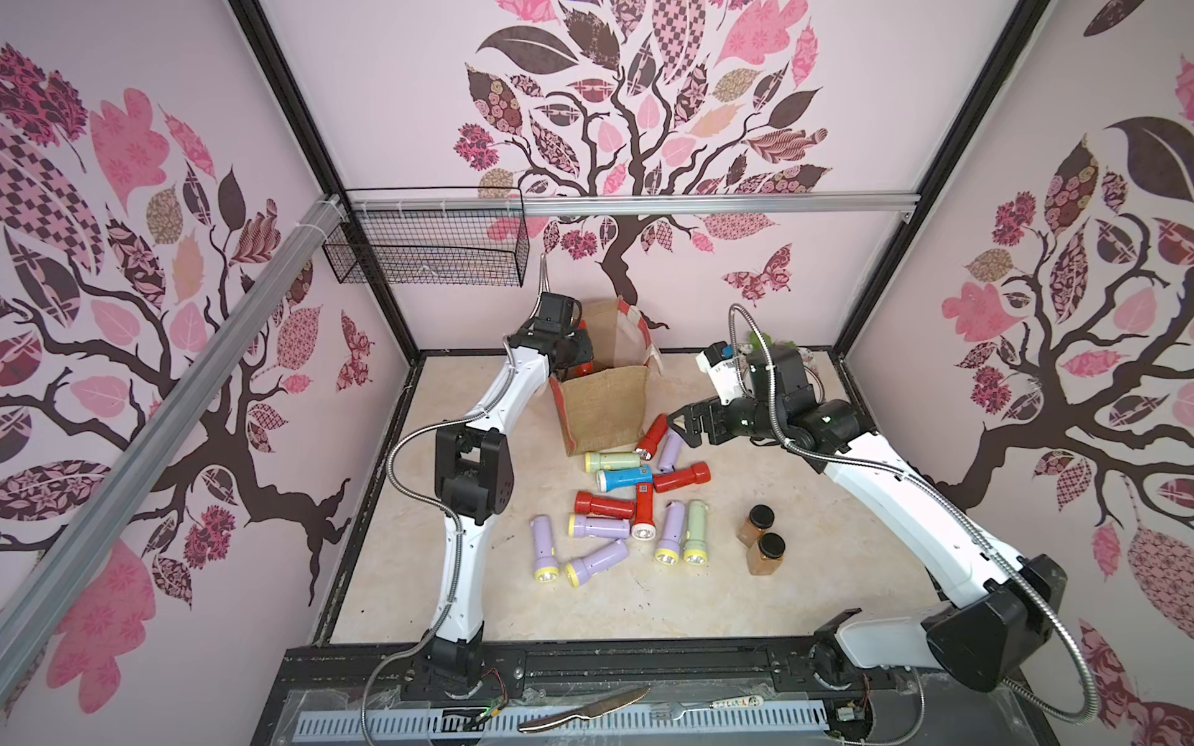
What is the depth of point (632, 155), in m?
0.888
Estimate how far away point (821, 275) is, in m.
1.136
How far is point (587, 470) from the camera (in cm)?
97.2
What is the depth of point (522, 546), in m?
0.893
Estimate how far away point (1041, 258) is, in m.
0.703
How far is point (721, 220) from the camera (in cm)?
101.0
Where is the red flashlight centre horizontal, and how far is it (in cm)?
(586, 503), 91.4 cm
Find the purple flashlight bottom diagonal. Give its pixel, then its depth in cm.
(576, 571), 82.3 cm
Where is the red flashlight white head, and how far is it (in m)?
(644, 529), 0.886 m
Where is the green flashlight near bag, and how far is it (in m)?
(594, 462), 0.973 m
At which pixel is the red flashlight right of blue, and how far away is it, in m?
(699, 472), 0.955 m
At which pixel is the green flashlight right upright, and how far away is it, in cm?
(696, 553), 85.3 cm
